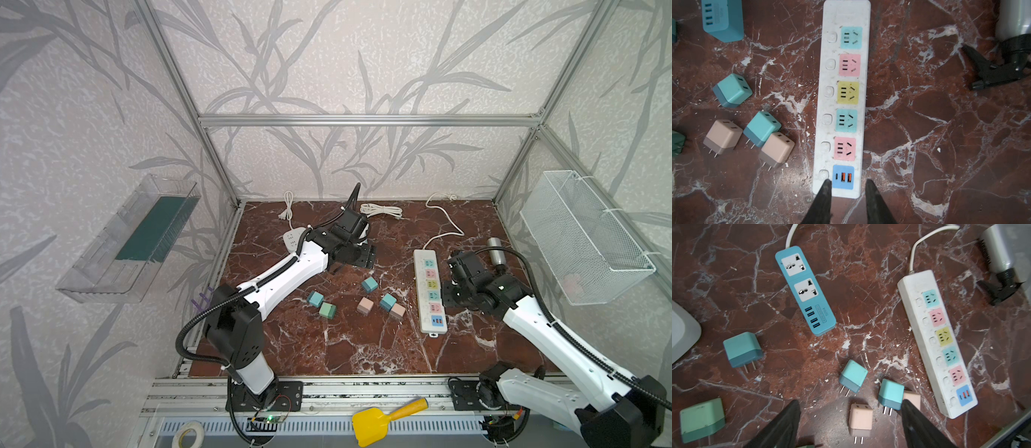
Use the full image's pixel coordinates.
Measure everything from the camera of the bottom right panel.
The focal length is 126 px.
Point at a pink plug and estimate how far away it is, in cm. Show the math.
Pixel: (860, 417)
Edge pixels: (848, 423), (872, 425)
Apparent span = sqrt((872 - 848)**2 + (425 - 423)**2) = 24 px
Physical span ~ 4.3 cm
Depth = focal length * physical span / apparent span = 126 * 4.3 / 24 = 22.6 cm
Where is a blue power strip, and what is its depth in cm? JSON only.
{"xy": [806, 289], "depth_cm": 23.6}
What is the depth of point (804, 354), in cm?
25.1
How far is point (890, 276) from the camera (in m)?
0.302
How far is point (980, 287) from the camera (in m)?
0.350
